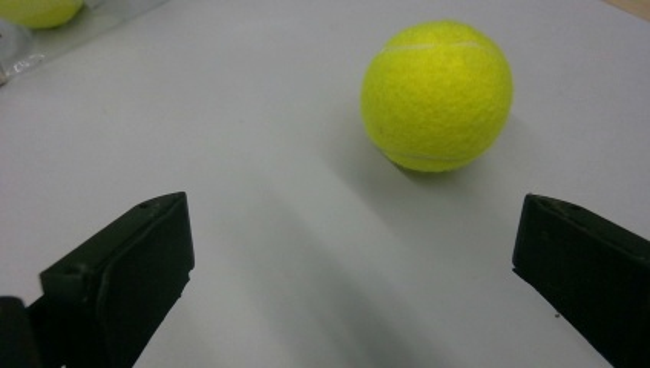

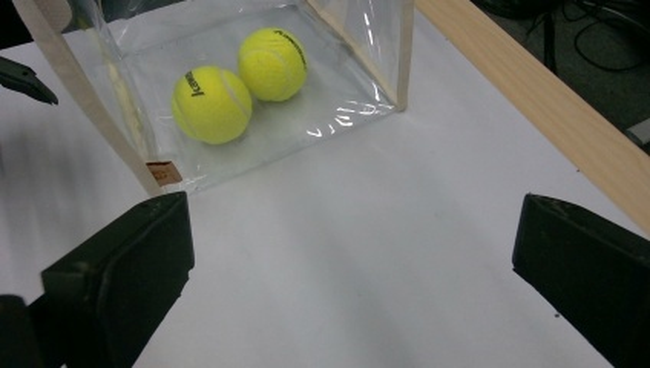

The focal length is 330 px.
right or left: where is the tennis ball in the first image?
right

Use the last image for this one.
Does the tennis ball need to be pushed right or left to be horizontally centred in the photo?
right

